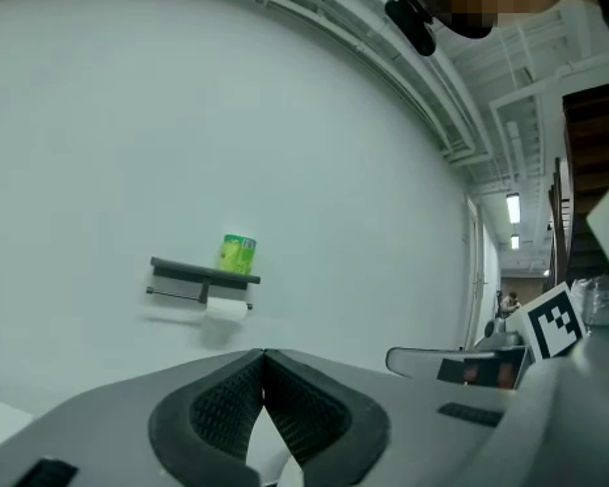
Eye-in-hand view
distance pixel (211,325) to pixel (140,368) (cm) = 25.5
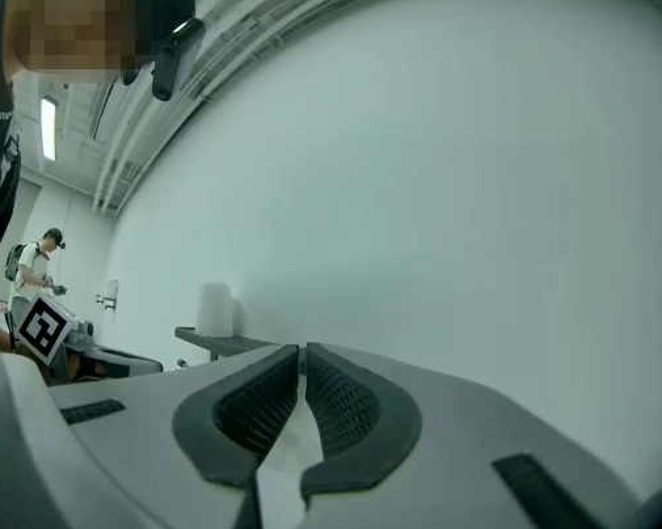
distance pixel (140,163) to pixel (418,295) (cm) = 283.6
